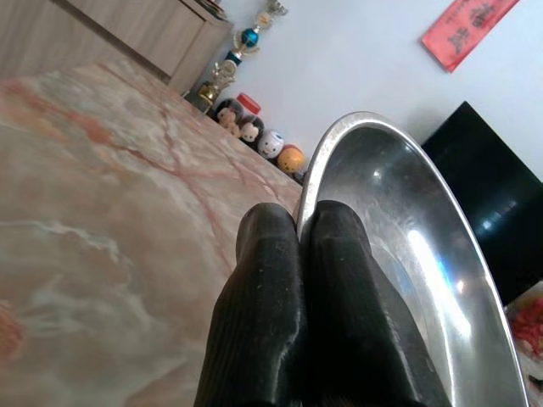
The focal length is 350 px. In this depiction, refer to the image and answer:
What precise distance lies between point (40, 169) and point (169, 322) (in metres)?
0.181

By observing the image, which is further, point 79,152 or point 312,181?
point 79,152

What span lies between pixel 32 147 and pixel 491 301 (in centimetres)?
39.7

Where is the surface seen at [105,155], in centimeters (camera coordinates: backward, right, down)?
(-39.2, -19.2, -5.5)

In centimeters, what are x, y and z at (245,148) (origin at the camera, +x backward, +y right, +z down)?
(-78.9, -6.5, -12.5)

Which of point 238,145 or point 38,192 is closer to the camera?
point 38,192

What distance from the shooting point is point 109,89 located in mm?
538

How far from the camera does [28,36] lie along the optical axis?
2.695 ft

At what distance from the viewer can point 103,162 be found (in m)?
0.381

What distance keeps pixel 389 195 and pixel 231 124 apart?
3.821 feet

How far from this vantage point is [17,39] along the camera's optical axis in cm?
82.5

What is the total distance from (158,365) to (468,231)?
22.6 centimetres

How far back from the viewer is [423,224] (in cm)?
22.1

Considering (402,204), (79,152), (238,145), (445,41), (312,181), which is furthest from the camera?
(445,41)

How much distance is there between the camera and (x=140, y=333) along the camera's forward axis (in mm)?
247

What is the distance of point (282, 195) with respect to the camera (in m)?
0.700

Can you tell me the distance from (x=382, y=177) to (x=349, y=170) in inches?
1.33

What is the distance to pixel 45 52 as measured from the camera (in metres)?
0.835

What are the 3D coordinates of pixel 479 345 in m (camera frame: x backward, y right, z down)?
(-0.211, 0.126, 0.087)

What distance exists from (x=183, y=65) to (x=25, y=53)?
1.244 feet

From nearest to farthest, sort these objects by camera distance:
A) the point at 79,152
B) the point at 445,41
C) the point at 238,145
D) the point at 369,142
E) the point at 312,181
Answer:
the point at 312,181, the point at 369,142, the point at 79,152, the point at 238,145, the point at 445,41

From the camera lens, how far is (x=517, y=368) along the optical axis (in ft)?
0.661

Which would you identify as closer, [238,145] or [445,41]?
[238,145]
